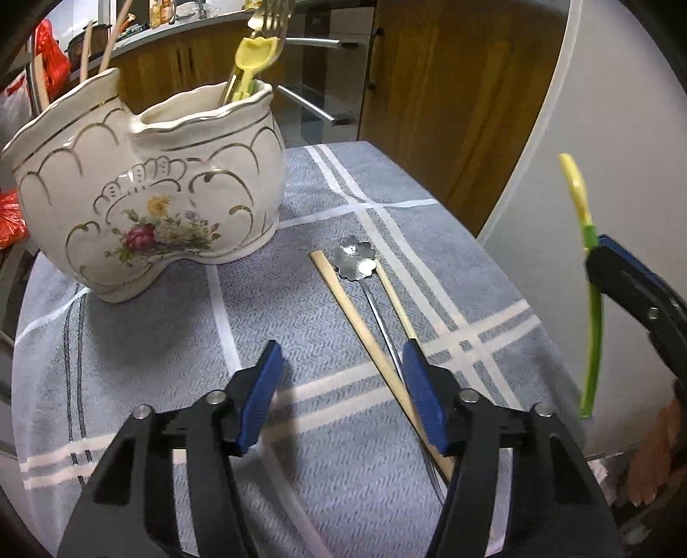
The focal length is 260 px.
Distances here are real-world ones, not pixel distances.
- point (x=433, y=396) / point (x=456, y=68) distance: 42.0 cm.
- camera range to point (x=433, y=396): 7.8 cm.
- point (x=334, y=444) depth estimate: 10.4 cm.
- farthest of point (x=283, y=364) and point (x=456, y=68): Point (x=456, y=68).
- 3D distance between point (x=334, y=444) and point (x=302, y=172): 20.6 cm.
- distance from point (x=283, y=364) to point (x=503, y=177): 35.1 cm.
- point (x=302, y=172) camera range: 21.7 cm.
